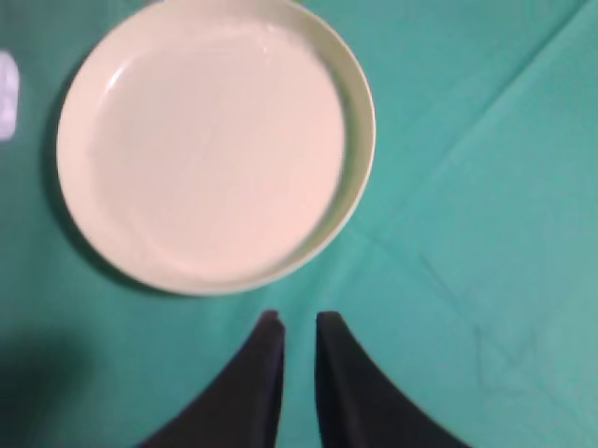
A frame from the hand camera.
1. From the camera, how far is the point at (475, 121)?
Roughly 31.2 centimeters from the viewpoint.
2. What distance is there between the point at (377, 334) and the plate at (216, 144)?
The distance is about 15.9 centimeters.
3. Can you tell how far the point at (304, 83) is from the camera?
Close to 31.7 centimeters.
